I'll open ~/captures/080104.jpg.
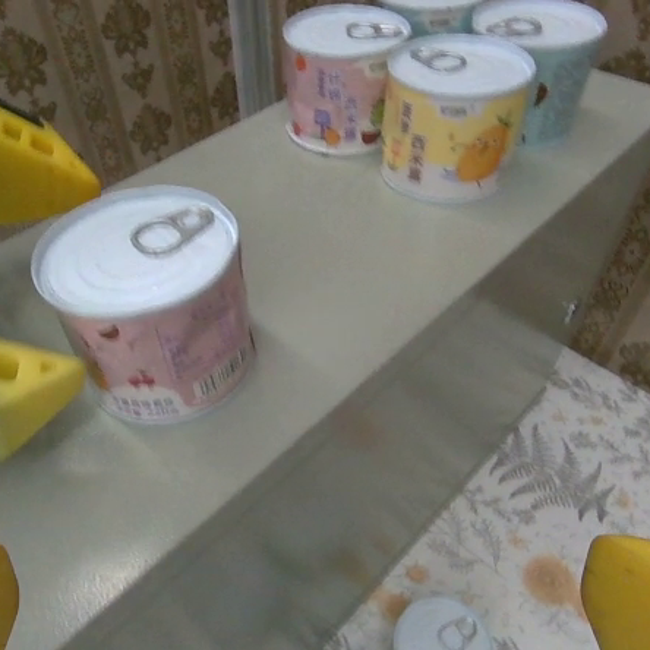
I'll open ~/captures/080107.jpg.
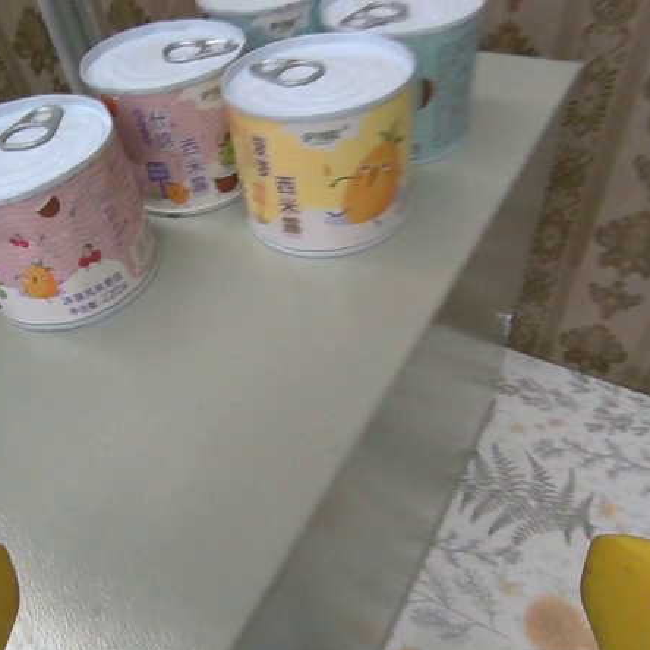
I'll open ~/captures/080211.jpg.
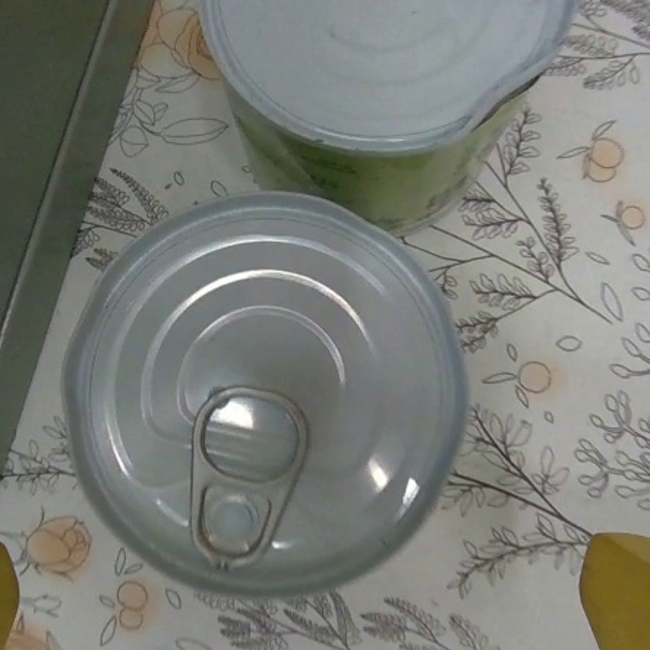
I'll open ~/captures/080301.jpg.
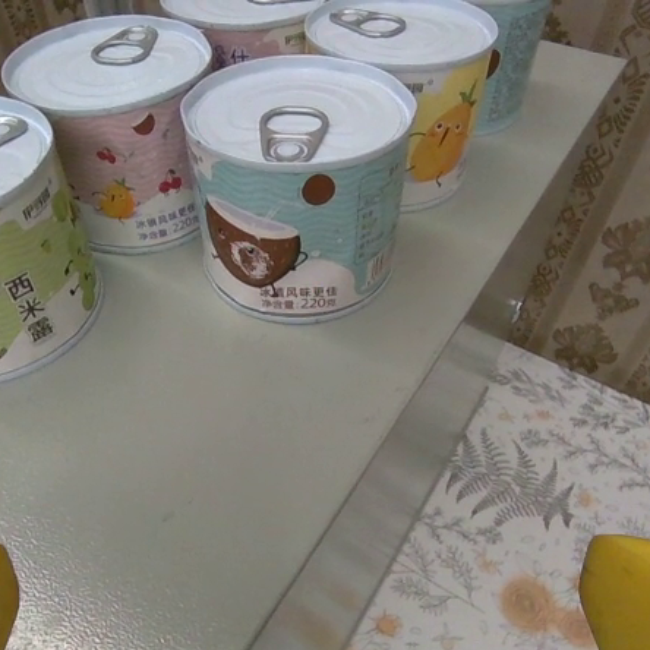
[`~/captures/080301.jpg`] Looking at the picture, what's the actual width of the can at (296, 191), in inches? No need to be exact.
about 3 inches
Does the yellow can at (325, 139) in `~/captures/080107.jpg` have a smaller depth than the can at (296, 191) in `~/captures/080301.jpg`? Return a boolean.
false
